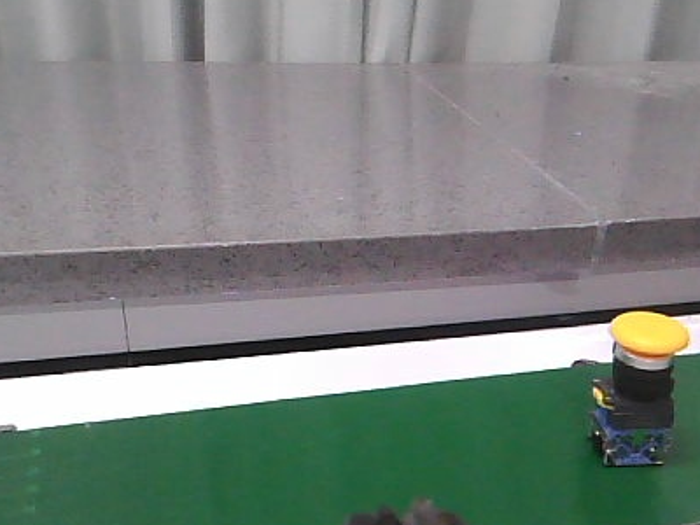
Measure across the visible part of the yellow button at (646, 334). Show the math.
True span ~ 3.7 cm
Opposite edges: (613, 334), (688, 334)
Span in pixels = 688 - 613 = 75 px
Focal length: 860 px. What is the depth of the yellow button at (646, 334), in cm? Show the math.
Distance from the camera = focal length * true span / span in pixels = 860 * 3.7 / 75 = 42.4 cm
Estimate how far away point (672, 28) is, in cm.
138.9
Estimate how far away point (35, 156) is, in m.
0.74
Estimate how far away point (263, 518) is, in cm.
39.8
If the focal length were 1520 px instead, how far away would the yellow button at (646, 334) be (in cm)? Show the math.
Distance from the camera = focal length * true span / span in pixels = 1520 * 3.7 / 75 = 75.0 cm
